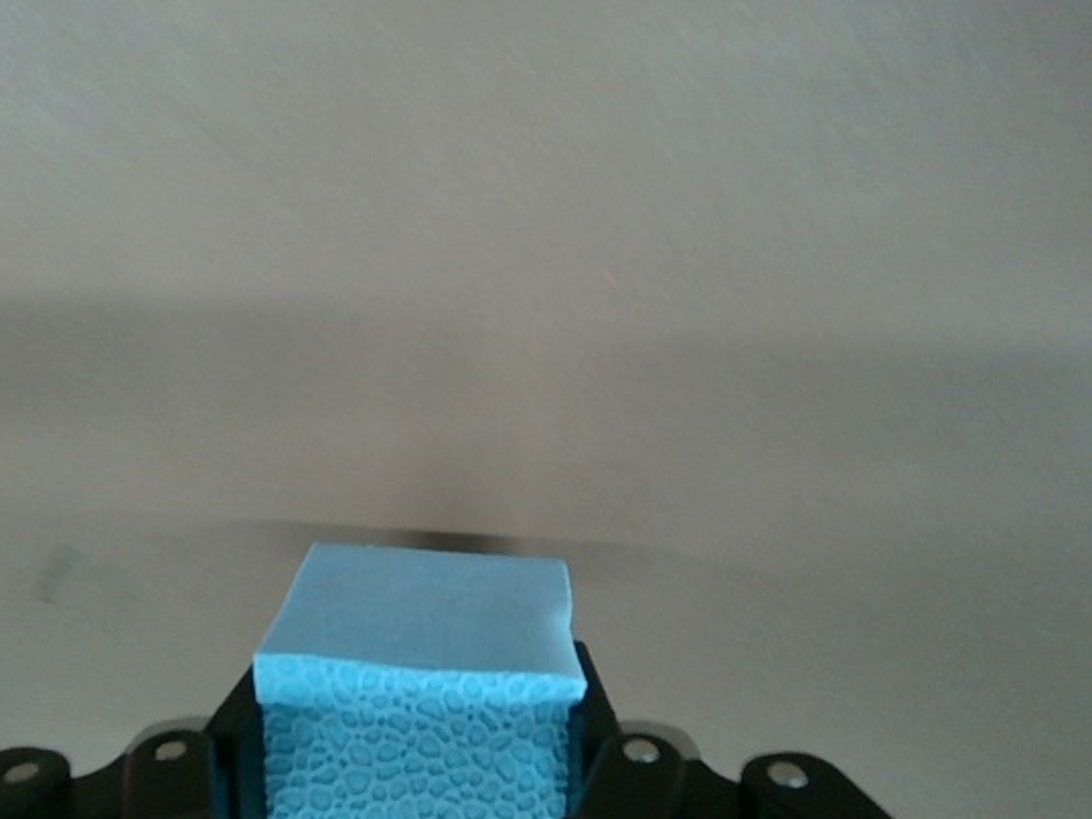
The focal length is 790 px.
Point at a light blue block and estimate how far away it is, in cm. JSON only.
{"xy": [420, 682], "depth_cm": 12.9}
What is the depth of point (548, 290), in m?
0.19
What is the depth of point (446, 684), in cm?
12.9
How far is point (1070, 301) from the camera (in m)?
0.19
